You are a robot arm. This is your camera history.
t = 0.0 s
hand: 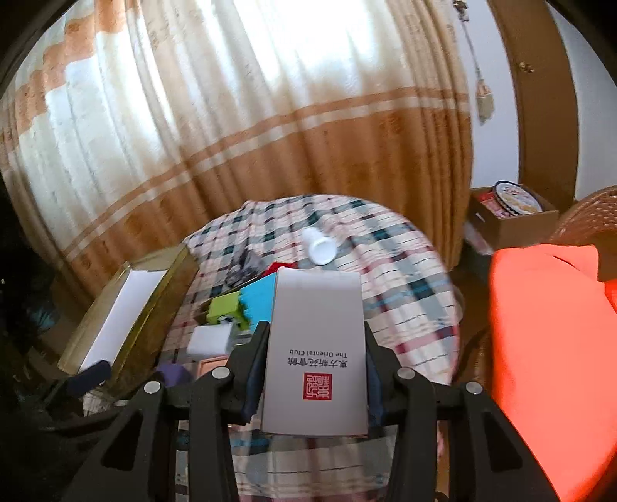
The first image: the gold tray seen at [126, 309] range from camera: 32.9 centimeters.
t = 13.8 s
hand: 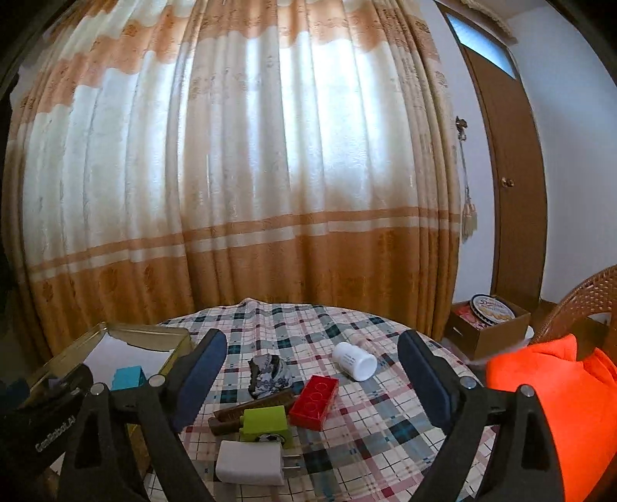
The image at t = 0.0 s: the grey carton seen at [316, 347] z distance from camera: 9.7 centimeters.
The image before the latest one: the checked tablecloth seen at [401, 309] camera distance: 19.9 centimeters.
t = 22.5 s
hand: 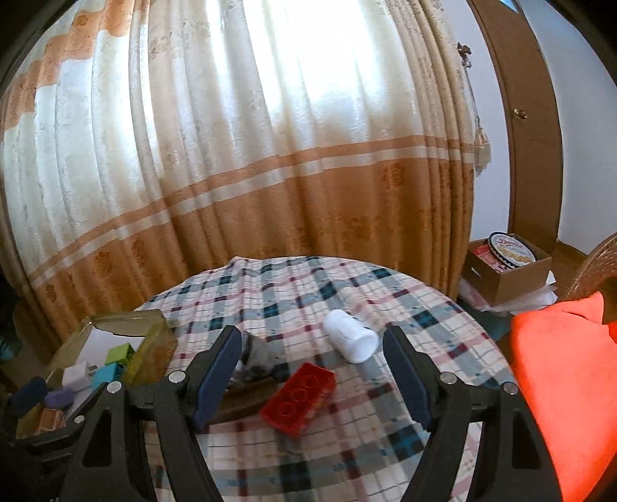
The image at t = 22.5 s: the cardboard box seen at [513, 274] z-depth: 59.9 centimeters.
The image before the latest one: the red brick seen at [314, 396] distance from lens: 21.4 centimeters.
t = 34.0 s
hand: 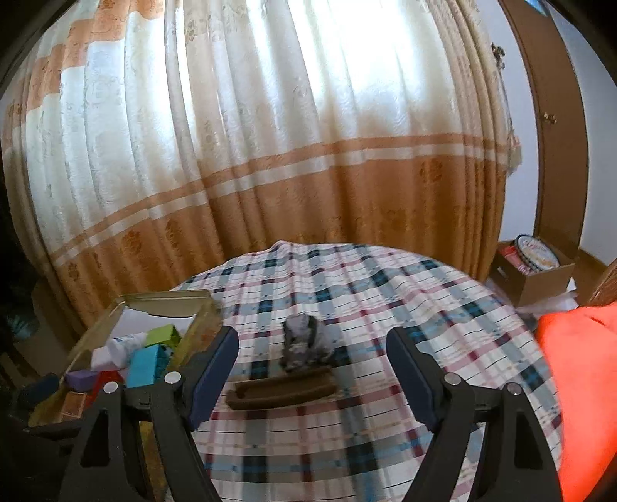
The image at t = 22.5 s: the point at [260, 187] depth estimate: 52.1 centimeters.
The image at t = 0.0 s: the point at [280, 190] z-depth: 65.8 centimeters.
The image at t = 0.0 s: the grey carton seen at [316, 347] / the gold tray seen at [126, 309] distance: 41.1 centimeters.
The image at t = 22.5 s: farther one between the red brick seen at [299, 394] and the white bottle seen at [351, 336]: The white bottle.
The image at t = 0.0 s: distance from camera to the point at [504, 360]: 22.9 centimeters.
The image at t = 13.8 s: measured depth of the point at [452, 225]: 72.4 centimeters.
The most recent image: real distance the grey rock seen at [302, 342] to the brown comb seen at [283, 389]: 4.7 centimeters.
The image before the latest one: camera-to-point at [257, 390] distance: 18.5 centimeters.
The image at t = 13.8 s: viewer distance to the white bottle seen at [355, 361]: 25.0 centimeters.
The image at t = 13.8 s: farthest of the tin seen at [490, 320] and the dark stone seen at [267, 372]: The tin.
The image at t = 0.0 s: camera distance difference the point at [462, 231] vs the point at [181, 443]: 64.8 centimeters.
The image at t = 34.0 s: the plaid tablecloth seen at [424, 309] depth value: 24.0 centimeters.
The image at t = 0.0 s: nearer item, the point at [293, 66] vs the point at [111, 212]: The point at [293, 66].
